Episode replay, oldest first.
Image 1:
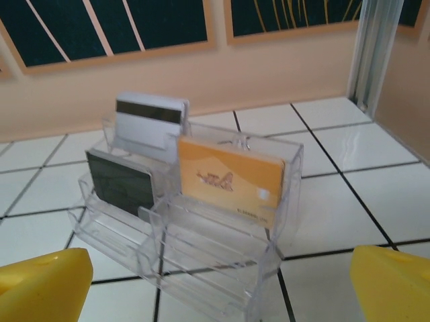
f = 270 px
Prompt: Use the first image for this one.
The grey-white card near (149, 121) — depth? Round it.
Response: 10 in

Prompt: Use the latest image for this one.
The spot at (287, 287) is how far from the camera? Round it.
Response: 8 in

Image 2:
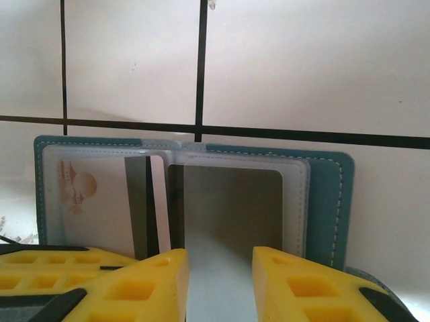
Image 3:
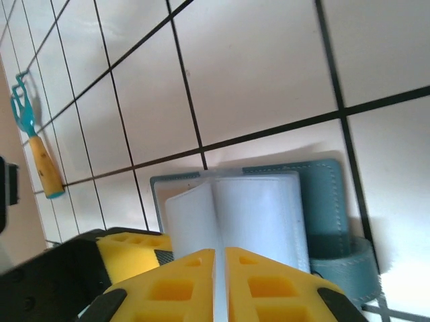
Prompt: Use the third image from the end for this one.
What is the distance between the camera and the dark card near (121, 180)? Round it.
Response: 9 in

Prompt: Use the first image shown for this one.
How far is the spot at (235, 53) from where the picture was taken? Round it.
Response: 18 in

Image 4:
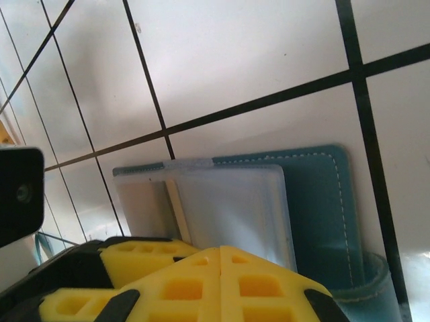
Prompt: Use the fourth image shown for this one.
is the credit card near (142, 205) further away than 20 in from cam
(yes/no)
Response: no

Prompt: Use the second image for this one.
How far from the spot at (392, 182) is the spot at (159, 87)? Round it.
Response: 4 in

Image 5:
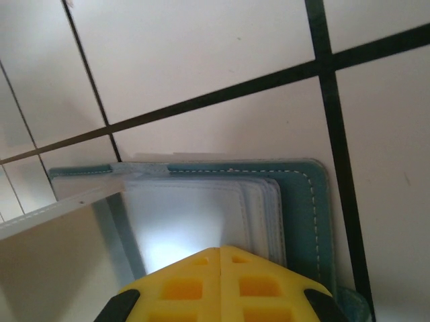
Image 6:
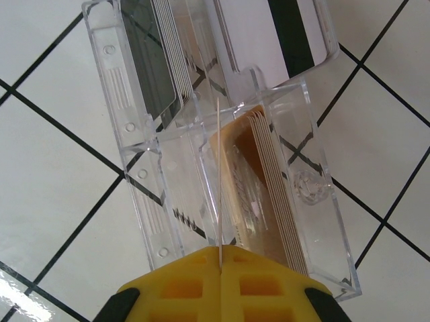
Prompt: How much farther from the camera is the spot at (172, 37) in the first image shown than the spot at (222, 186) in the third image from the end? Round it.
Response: 12 in

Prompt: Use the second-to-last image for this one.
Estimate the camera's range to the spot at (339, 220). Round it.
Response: 3 in

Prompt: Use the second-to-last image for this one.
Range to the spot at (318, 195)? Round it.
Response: 3 in

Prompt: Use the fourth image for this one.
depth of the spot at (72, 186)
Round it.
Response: 11 in

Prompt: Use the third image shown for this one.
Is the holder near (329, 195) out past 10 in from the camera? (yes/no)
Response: no

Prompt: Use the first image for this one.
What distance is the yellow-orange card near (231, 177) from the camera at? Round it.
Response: 8 in

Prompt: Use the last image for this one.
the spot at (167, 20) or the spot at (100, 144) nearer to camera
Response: the spot at (167, 20)

